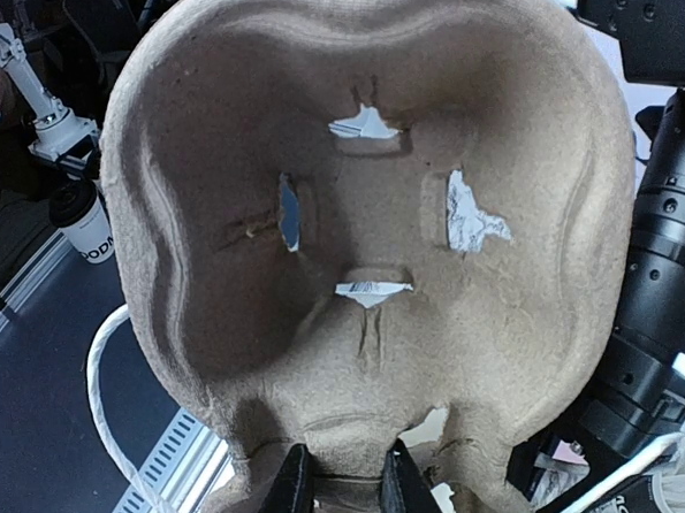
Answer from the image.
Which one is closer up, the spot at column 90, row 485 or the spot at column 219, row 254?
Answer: the spot at column 219, row 254
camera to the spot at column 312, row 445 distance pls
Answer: about 8.4 cm
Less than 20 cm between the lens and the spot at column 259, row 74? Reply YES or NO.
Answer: YES
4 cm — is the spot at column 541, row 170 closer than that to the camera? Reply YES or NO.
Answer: NO
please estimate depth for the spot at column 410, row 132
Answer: about 10.2 cm
